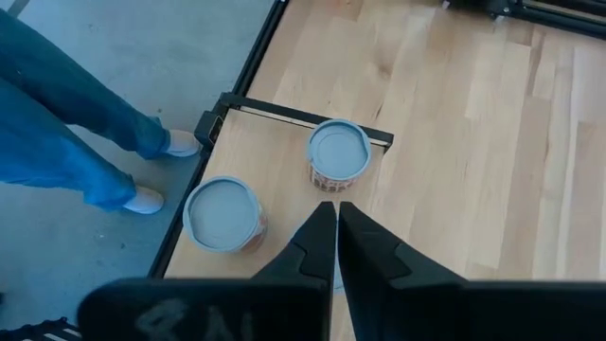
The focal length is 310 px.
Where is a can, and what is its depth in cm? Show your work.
Location: (223, 214)
Edges: (225, 176), (225, 252)
Span in pixels = 252 − 176 = 76 px
Real span ≈ 6.6 cm
Depth = focal length × real span / span in pixels = 310 × 6.6 / 76 = 26.9 cm
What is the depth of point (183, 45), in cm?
152.1
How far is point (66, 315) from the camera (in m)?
1.181
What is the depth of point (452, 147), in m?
0.522
